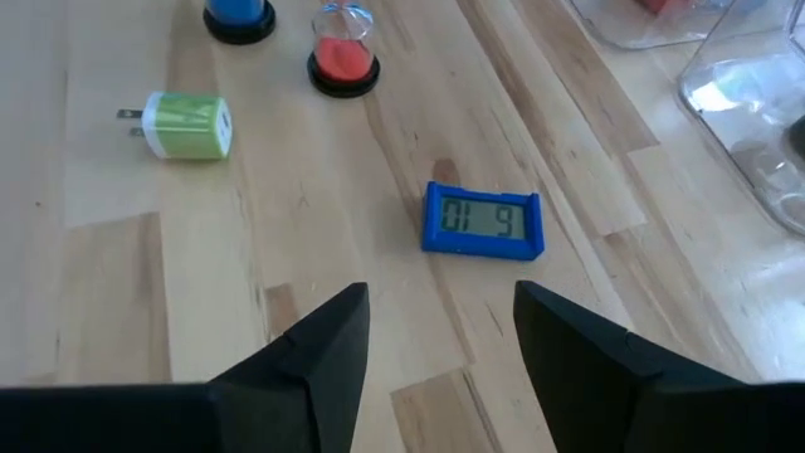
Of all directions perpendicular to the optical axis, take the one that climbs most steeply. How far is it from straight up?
63 deg
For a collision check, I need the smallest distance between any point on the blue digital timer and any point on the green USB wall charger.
107 millimetres
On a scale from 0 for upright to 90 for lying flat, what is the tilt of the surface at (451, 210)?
88 deg
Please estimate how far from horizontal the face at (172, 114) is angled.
9 deg
